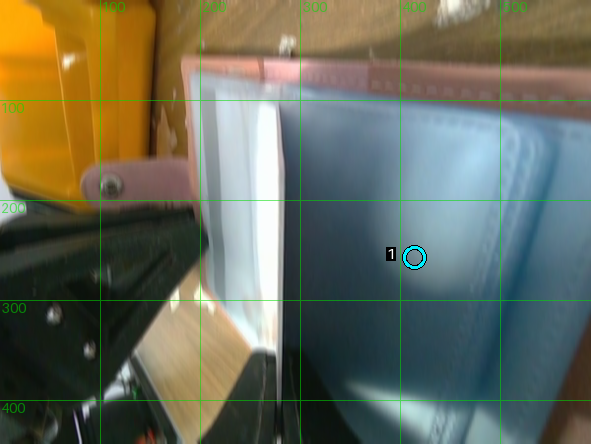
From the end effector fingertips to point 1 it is 4 cm.
